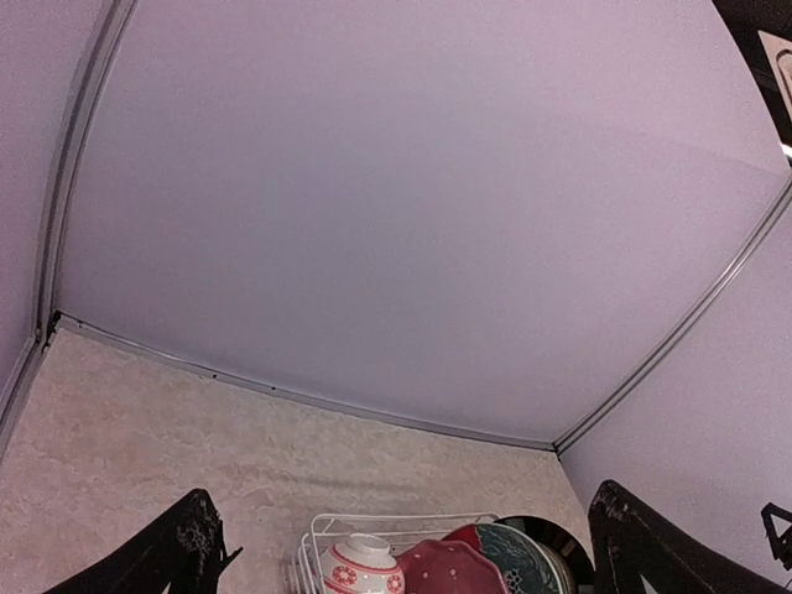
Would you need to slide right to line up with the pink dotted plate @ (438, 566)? yep
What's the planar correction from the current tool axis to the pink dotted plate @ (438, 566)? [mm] Aligning the claw with the pink dotted plate @ (438, 566) in the tool frame takes 48 millimetres to the right and 389 millimetres down.
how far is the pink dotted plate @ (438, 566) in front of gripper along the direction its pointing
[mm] Moving straight along its axis, the tool tip reaches the level of the pink dotted plate @ (438, 566) after 199 millimetres.
